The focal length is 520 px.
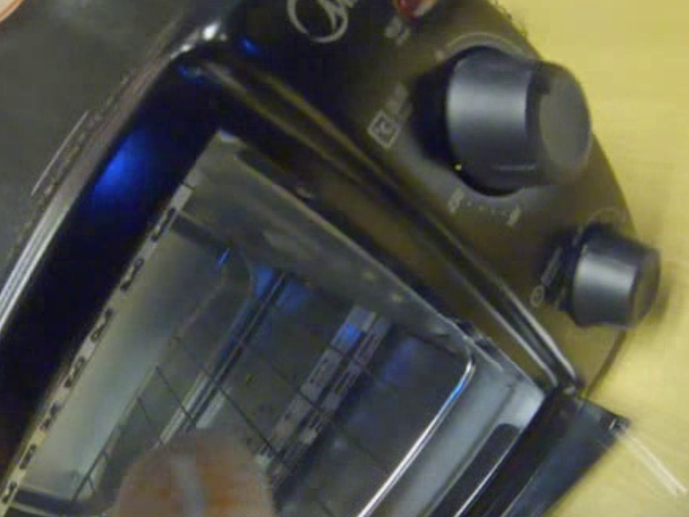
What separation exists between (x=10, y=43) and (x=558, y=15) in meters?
0.52

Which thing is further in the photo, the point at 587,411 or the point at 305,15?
the point at 587,411

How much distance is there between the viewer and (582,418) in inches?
6.29

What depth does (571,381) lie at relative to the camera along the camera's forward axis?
0.16 metres

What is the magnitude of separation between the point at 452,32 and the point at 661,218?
7.04 inches

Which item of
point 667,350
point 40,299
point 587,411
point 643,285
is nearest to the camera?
point 40,299

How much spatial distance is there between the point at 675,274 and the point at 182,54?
0.22 metres

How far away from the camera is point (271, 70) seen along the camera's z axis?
0.259 feet

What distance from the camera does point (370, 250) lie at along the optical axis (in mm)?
115

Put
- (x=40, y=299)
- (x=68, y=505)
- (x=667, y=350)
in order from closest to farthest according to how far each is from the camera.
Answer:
(x=40, y=299) < (x=667, y=350) < (x=68, y=505)

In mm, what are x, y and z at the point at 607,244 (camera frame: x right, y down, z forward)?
(78, -8, 140)

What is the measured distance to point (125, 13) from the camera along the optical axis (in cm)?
48.5

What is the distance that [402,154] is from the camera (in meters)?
0.10

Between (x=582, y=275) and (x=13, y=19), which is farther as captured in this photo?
(x=13, y=19)

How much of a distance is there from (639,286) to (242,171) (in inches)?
4.45

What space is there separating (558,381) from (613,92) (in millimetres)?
225

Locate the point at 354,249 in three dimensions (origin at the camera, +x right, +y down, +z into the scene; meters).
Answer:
(0.002, -0.003, 0.120)

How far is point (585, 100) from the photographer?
0.10 meters

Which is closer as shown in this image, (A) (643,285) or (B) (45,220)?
(B) (45,220)

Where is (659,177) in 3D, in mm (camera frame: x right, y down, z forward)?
(164, -54, 228)

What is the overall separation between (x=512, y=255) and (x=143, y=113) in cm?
8.8

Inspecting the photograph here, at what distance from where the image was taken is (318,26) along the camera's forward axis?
8.2cm

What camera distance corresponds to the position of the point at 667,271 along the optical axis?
0.20m
